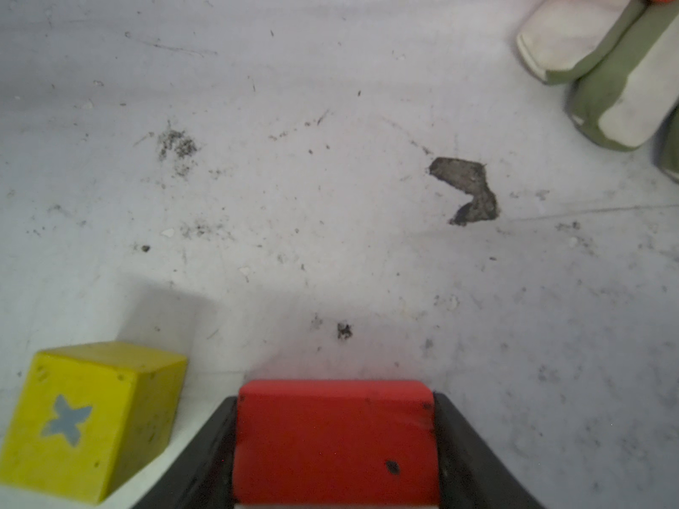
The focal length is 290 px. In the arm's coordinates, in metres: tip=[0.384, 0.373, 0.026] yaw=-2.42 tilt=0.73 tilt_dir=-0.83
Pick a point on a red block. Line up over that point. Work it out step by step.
Red block: pixel (335, 440)
Going straight down, the gripper lands at: (329, 409)
Gap right in the image: about 0.002 m
Gap up in the image: about -0.006 m
Image right, in the arm's axes = (cos(yaw), sin(yaw)) = (cos(-2.42), sin(-2.42)) = (-0.751, -0.661)
Image up, in the arm's axes = (-sin(yaw), cos(yaw)) = (0.661, -0.751)
Move = gap right * image right + gap up * image up = 0.002 * (-0.751, -0.661) + (-0.006) * (0.661, -0.751) = (-0.005, 0.003) m
New position = tip + move = (0.384, 0.373) + (-0.005, 0.003) = (0.379, 0.376) m
Distance to move = sqrt((-0.005)^2 + 0.003^2) = 0.006 m
Lined up already (within 0.02 m)? 0.006 < 0.02, so yes
